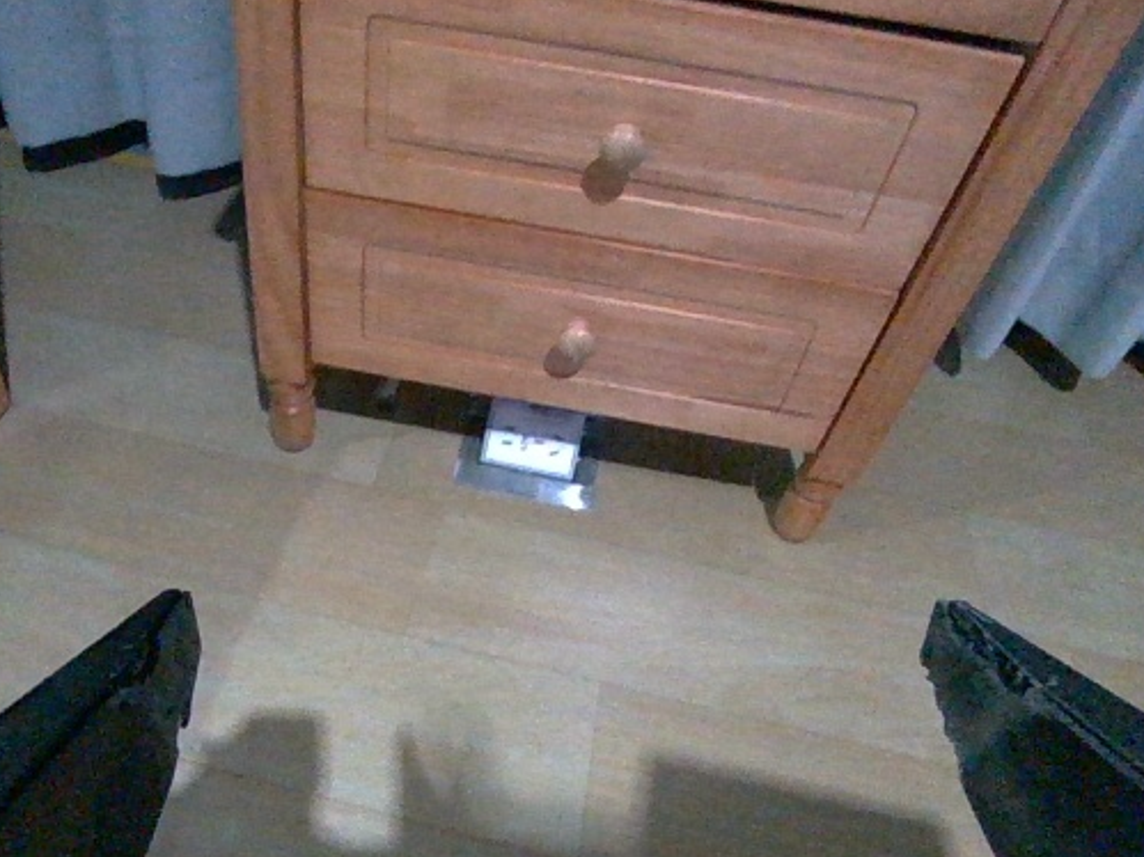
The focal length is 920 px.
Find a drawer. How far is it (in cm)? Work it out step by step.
Pixel: (805, 145)
Endpoints: (304, 59), (962, 174)
Size in the image = √((962 - 304)² + (174 - 59)²) = 668 px
Physical size ≈ 36.8 cm
Depth = focal length × physical size / size in the image = 920 × 36.8 / 668 = 50.7 cm
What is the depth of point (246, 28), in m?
0.501
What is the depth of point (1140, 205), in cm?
82.1
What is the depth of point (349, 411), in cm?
81.5
